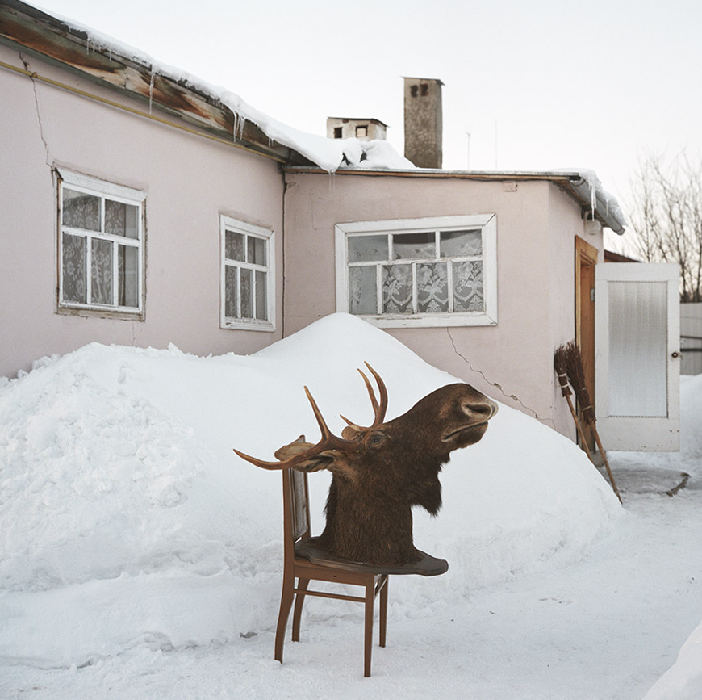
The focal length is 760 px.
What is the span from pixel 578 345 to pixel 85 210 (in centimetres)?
591

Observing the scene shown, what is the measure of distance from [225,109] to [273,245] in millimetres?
1727

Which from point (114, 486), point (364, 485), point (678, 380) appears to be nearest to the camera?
point (364, 485)

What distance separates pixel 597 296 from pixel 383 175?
3.26 metres

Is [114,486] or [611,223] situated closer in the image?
[114,486]

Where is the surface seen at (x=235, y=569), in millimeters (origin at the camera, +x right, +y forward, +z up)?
(-636, 4158, -1206)

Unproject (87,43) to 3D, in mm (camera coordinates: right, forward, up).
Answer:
(-1986, 5716, 2312)

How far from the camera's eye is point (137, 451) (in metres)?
4.48

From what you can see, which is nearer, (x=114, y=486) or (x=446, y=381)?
(x=114, y=486)

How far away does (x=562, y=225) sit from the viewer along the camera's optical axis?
8.46 metres

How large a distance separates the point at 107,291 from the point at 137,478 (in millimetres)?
2444

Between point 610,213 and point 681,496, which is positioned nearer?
point 681,496

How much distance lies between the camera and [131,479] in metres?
4.32

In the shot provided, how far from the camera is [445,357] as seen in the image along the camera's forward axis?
811cm

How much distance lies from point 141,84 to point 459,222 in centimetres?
348

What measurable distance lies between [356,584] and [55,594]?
157 cm

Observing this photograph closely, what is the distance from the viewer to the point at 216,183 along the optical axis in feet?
24.5

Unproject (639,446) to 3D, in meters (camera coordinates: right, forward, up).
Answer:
(3.52, 9.18, -1.18)

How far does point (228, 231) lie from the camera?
25.4 feet

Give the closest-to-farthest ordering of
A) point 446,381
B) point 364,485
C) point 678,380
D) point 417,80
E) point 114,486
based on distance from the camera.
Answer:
point 364,485
point 114,486
point 446,381
point 678,380
point 417,80

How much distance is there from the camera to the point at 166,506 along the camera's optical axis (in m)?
4.23

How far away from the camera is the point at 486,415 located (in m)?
3.29

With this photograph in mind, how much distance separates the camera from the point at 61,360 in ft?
17.3
